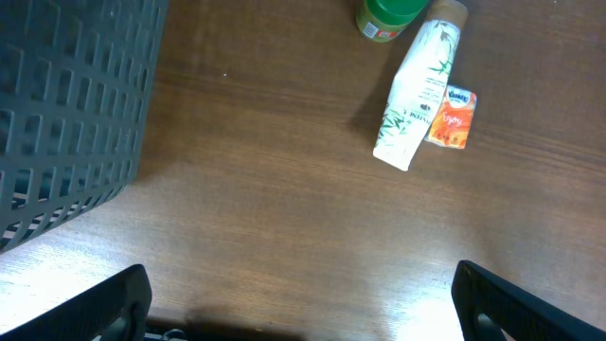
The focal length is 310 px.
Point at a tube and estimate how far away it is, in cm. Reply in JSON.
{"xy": [423, 71], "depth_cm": 38.5}
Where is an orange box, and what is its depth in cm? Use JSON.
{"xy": [449, 131], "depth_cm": 40.0}
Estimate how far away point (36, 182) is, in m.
0.216
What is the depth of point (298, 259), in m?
0.426
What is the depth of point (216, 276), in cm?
42.2
